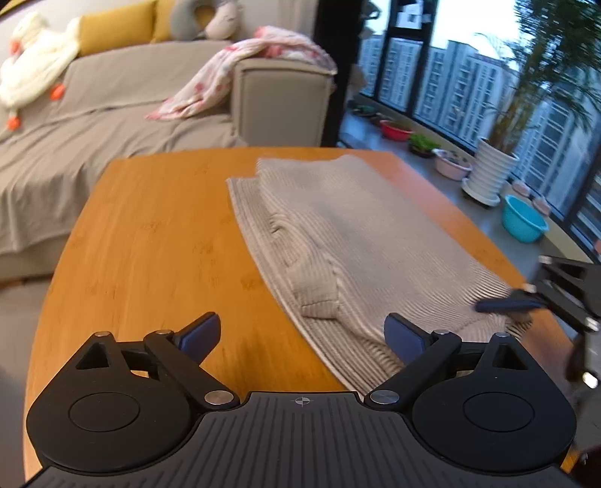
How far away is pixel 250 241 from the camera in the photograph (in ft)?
0.85

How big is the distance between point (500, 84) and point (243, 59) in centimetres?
215.4

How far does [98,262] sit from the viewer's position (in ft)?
0.71

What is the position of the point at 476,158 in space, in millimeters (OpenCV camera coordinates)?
(1175, -599, 1544)

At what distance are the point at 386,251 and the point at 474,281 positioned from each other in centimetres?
9.0

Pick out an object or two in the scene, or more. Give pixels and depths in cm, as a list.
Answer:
- tabletop [150, 240]: 25.0 cm
- striped garment [357, 233]: 24.4 cm

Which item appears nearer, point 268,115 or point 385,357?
point 385,357

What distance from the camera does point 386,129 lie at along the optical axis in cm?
238.3

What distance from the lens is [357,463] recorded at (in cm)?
3.9

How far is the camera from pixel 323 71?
2.087 ft

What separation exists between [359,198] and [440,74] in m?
2.73

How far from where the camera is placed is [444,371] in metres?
0.08

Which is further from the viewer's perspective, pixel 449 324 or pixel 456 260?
pixel 456 260

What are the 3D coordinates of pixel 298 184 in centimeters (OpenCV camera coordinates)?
(-0.2, -6.6, 28.9)

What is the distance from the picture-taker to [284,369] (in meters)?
0.18

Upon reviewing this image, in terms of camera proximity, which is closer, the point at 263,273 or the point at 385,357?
the point at 385,357

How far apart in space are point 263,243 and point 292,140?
55.8 centimetres

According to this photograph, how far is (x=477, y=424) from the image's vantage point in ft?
0.14
